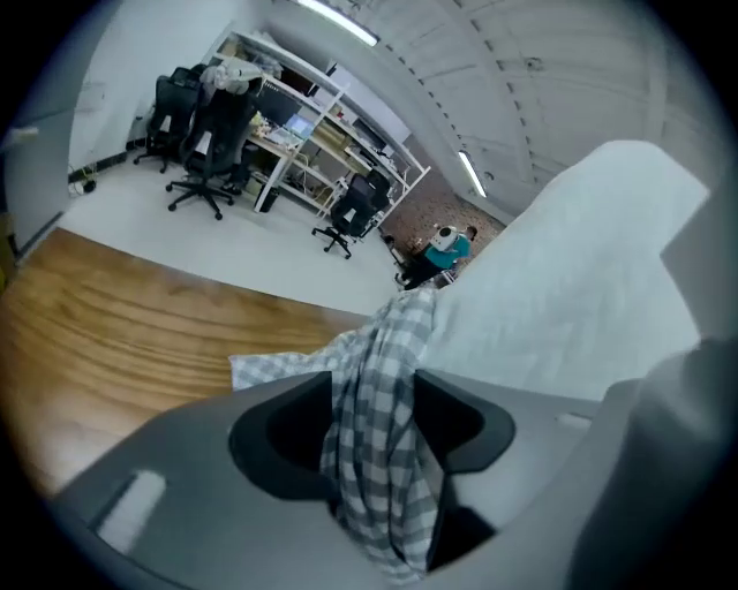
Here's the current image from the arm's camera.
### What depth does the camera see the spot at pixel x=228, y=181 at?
About 40.2 inches.

